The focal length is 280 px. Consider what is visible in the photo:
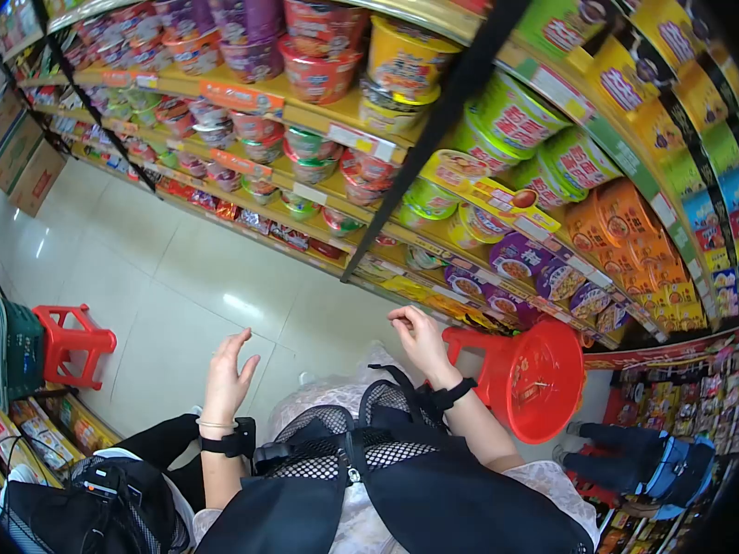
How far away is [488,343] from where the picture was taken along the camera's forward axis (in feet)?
3.91

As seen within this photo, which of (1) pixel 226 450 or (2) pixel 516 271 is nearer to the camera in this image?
(1) pixel 226 450

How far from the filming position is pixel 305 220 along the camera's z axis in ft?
3.16

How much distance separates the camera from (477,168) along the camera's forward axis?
1.410 feet

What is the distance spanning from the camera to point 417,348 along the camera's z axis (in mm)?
430

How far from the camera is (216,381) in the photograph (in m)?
0.35

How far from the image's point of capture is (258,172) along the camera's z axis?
693mm

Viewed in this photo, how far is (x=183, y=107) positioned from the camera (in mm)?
536

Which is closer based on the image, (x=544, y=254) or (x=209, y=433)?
(x=209, y=433)

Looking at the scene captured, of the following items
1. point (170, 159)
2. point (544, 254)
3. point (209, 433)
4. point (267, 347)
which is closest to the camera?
point (209, 433)

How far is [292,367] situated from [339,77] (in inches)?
48.16

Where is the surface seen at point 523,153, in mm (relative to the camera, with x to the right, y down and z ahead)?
(243, -188, 364)

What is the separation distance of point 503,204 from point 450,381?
1.098 feet

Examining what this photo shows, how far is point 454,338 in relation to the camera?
1.41m

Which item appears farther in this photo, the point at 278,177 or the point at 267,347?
the point at 267,347

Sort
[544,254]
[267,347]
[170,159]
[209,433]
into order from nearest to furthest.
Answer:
[209,433] → [544,254] → [170,159] → [267,347]

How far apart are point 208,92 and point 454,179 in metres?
0.53

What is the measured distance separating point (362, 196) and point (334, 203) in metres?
0.11

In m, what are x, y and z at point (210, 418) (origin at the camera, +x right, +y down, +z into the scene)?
(-0.225, 0.209, 0.328)

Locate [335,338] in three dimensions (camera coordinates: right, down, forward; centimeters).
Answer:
(-16.4, 30.3, 136.8)

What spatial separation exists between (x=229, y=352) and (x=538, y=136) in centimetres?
55.4

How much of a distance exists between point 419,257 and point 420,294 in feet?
1.44

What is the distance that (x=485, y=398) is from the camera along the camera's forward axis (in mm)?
1007
